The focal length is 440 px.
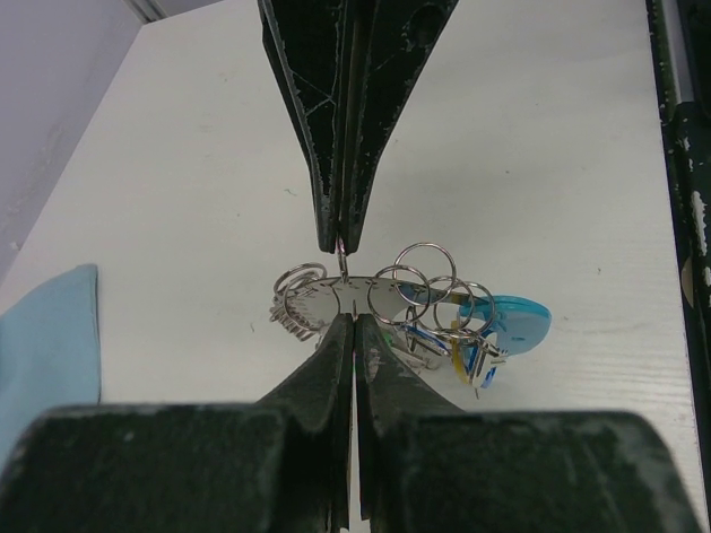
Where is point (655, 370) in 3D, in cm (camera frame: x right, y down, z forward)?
(17.4, 6.1, 25.0)

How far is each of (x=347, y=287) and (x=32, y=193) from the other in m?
0.625

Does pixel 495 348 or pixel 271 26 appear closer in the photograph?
pixel 271 26

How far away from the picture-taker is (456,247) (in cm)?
33.3

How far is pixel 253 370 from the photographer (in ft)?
1.155

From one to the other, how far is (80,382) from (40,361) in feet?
0.147

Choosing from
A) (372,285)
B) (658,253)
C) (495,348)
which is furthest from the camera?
(658,253)

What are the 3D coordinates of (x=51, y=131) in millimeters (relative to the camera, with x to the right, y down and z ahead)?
(-430, -191, 623)

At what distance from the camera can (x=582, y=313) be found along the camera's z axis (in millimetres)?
279

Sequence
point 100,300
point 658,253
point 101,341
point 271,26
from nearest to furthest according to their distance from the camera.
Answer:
1. point 271,26
2. point 658,253
3. point 101,341
4. point 100,300

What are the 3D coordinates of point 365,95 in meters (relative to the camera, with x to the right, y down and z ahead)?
(0.002, -0.041, 0.105)

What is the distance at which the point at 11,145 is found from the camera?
0.577m

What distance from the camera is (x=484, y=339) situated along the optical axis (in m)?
0.180

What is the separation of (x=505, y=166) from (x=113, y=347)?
0.392 m

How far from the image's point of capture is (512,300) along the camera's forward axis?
16.7 cm

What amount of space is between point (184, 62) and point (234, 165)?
253mm

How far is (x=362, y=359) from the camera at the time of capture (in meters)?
0.102

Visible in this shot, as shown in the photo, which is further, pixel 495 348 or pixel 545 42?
pixel 545 42

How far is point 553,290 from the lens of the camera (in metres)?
0.292

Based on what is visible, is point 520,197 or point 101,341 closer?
point 520,197

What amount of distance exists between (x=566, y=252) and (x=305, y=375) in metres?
0.261

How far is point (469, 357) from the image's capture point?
0.602 ft

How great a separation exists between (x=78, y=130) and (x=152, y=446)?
754 millimetres
